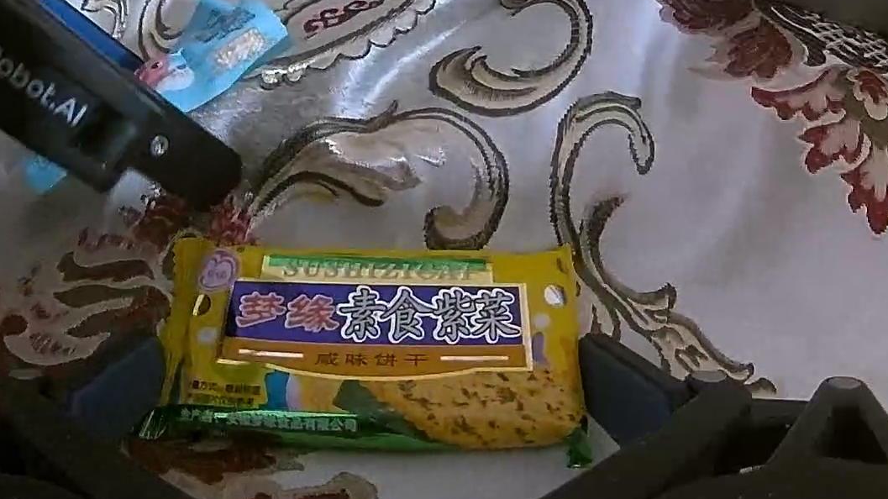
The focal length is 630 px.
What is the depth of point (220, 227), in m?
0.169
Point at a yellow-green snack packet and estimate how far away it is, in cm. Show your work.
Pixel: (303, 347)
Opposite edges: (362, 446), (367, 251)
Span in the image = sqrt((367 - 362)**2 + (446 - 251)**2) = 195 px
Actual span ~ 4.3 cm
Depth = focal length * actual span / span in the image = 630 * 4.3 / 195 = 13.9 cm
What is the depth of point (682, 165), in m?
0.162
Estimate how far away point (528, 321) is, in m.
0.129
